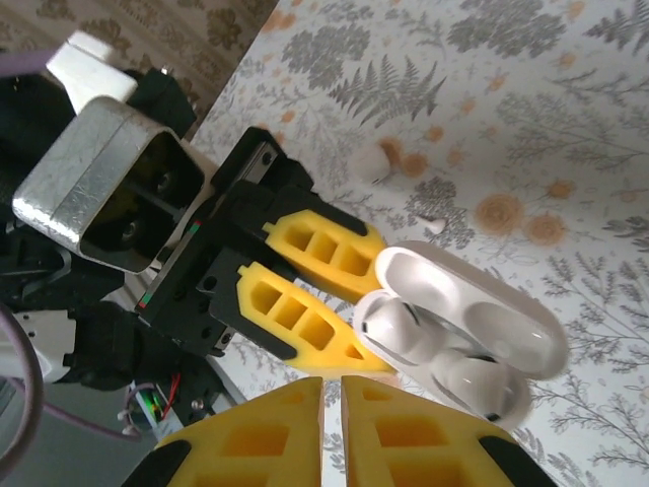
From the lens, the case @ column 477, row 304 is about 115 mm away.
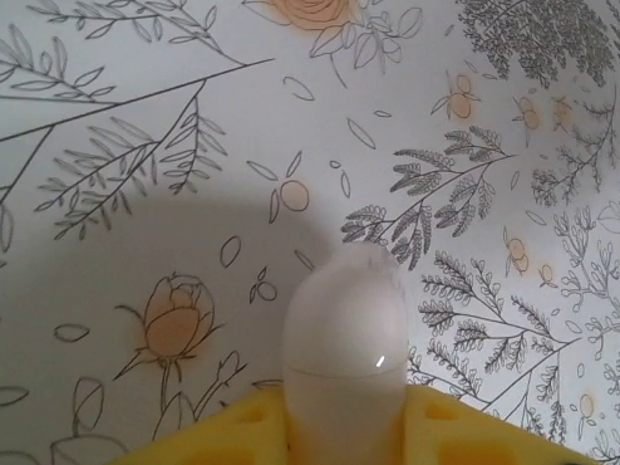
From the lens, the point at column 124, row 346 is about 106 mm away.
